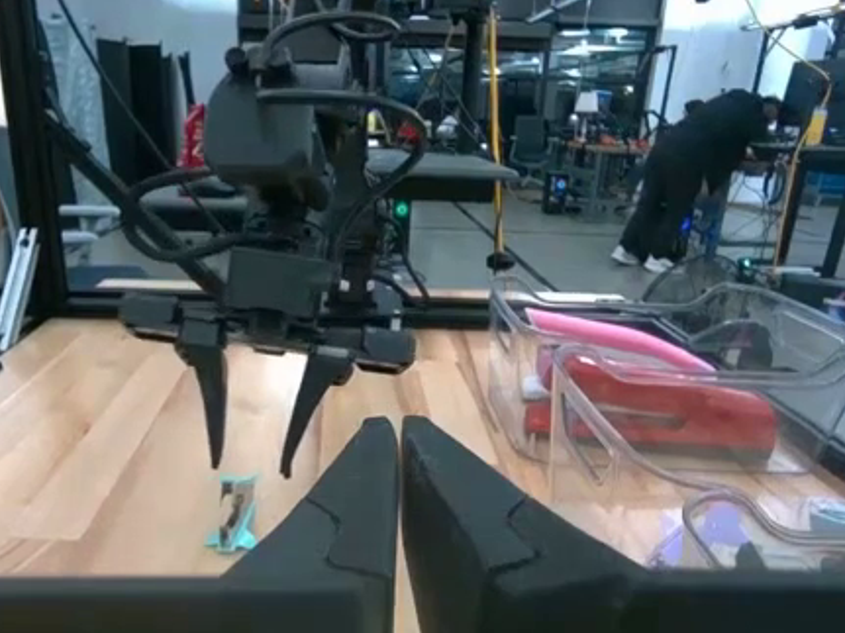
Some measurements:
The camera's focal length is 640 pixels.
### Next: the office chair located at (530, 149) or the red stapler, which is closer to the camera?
red stapler

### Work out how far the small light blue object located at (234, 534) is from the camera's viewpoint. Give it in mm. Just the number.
384

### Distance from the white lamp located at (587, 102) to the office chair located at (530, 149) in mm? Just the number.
545

